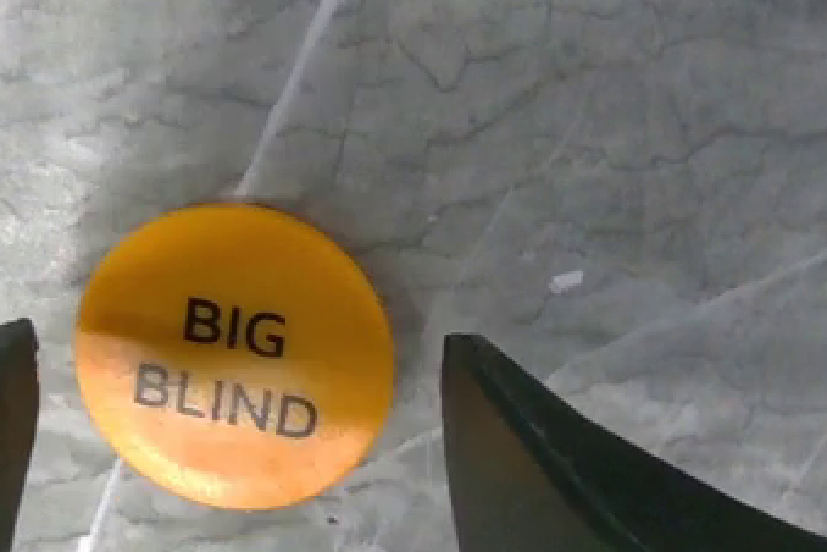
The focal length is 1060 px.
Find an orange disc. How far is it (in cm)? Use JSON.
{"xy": [230, 355], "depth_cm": 15.4}
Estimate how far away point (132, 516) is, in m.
0.180
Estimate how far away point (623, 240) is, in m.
0.152
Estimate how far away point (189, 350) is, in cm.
15.5
